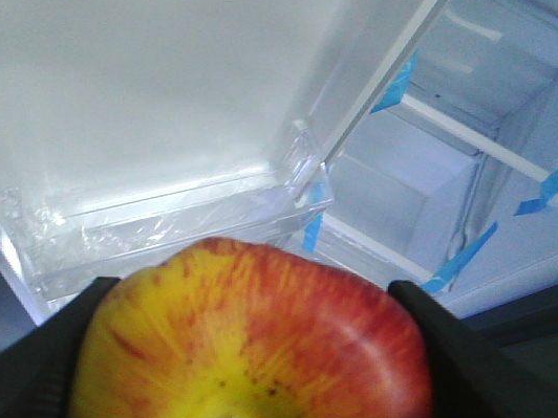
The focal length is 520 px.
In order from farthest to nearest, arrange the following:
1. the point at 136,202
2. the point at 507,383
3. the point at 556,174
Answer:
the point at 556,174 > the point at 136,202 > the point at 507,383

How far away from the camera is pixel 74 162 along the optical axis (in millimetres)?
423

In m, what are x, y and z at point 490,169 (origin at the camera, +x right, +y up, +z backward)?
(0.443, 0.084, -1.115)

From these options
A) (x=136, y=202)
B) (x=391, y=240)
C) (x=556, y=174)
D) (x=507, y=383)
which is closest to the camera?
(x=507, y=383)

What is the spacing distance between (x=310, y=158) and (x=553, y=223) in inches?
17.81

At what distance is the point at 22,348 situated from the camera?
0.084m

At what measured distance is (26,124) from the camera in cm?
34.7

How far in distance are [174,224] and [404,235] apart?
0.892 m

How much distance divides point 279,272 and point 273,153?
0.474 m

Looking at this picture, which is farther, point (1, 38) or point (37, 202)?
point (37, 202)

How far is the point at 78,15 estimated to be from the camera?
0.296 meters

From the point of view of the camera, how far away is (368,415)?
0.081 meters

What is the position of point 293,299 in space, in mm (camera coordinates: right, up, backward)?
(2, -15, -89)

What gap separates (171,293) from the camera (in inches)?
3.39

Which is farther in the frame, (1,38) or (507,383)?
(1,38)

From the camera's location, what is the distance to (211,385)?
8.4 cm

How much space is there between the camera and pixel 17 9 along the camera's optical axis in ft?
0.890

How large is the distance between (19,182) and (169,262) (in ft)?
1.152

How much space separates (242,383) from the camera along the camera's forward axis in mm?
85

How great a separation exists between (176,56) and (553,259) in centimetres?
59.8

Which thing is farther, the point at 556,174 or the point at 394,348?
the point at 556,174

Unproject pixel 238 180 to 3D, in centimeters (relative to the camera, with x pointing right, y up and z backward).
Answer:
(-4.4, 3.1, -57.2)

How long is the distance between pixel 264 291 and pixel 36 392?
0.038 meters
